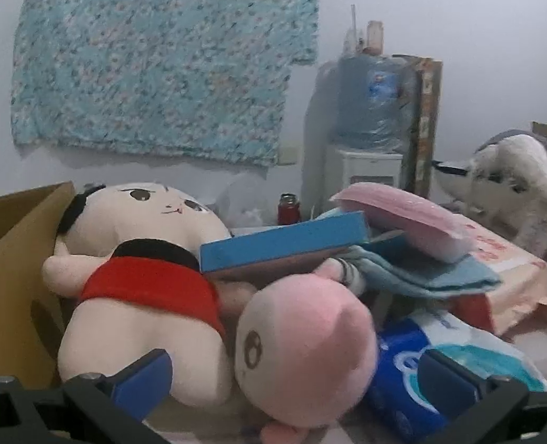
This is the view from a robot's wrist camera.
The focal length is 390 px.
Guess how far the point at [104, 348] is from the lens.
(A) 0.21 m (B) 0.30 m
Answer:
A
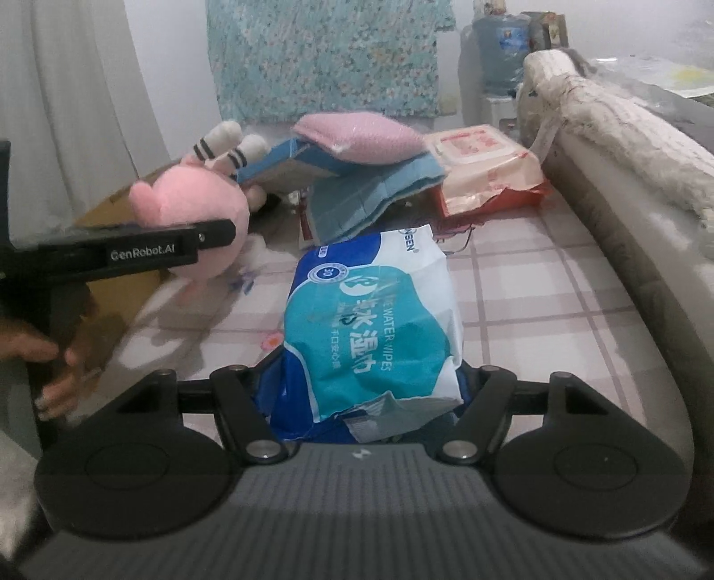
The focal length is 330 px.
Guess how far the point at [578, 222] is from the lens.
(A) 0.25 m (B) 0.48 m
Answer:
A
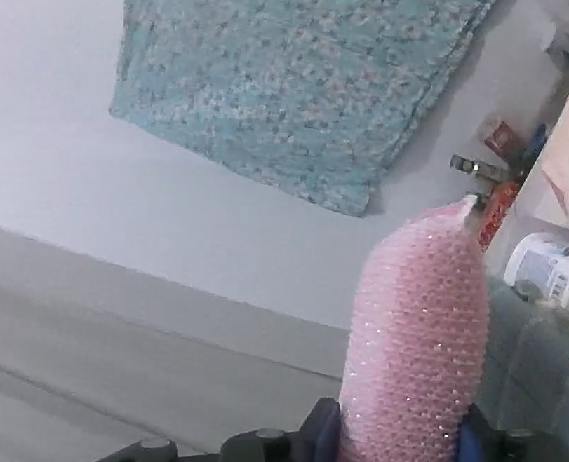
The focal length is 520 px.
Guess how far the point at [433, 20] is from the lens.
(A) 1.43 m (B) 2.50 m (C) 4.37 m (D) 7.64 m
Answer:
A
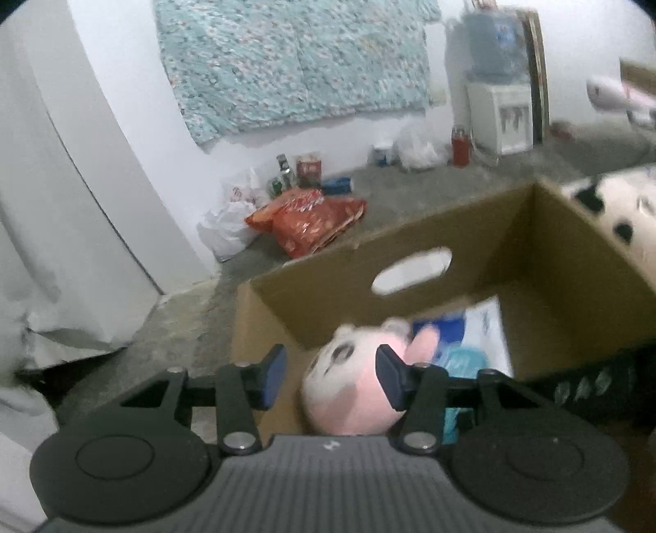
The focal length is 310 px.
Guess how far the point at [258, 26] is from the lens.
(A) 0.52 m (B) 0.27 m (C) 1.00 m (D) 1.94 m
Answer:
C
